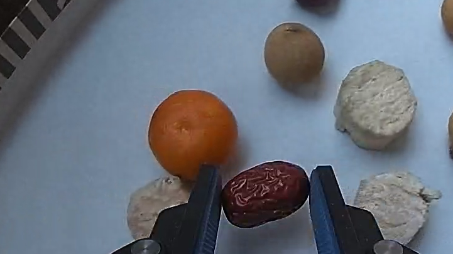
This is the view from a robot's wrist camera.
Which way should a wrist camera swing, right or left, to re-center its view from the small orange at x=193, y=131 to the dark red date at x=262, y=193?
right
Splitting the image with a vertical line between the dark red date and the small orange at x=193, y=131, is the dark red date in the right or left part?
right
